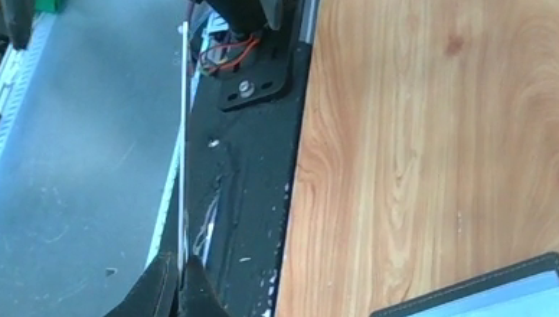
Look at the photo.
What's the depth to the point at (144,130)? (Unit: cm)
59.5 centimeters

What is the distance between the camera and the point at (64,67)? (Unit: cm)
78.2 centimeters

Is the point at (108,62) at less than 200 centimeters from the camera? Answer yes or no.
yes

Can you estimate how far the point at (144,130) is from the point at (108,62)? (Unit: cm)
16.1 centimeters

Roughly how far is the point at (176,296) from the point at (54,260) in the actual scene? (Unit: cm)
50.8 centimeters

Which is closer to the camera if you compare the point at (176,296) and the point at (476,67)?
the point at (176,296)

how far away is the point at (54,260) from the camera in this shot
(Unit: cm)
57.2 centimeters

